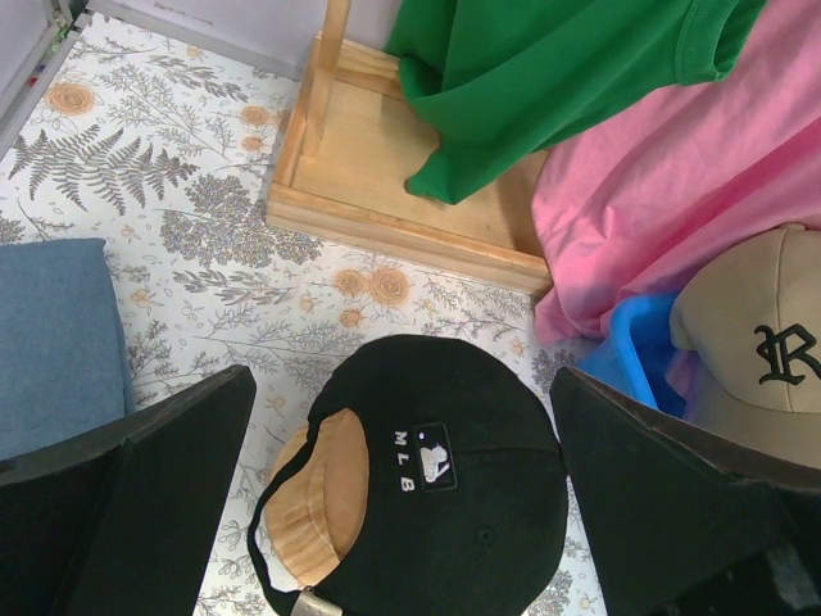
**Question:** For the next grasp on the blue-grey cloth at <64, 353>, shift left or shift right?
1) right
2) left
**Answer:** 2)

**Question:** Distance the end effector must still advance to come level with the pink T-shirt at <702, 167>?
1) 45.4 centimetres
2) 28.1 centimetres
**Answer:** 2)

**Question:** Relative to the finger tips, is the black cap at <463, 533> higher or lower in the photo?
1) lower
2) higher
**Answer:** 1)

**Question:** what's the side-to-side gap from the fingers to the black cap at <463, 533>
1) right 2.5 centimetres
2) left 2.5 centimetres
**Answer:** 1)

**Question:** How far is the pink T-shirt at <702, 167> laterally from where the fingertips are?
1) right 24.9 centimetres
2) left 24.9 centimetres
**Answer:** 1)

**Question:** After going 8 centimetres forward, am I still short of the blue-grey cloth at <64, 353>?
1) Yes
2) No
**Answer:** 1)

